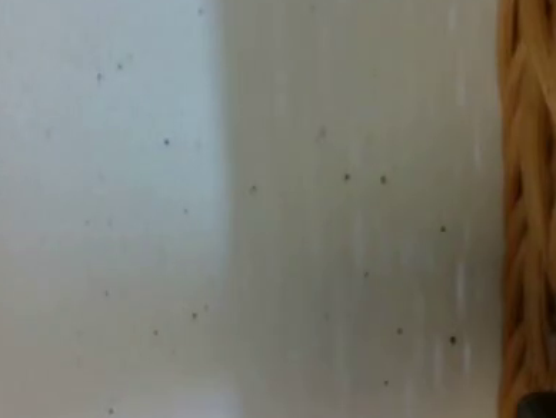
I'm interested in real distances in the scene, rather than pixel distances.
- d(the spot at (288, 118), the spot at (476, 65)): 3.1 cm
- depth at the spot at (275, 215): 13.8 cm
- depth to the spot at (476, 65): 13.9 cm
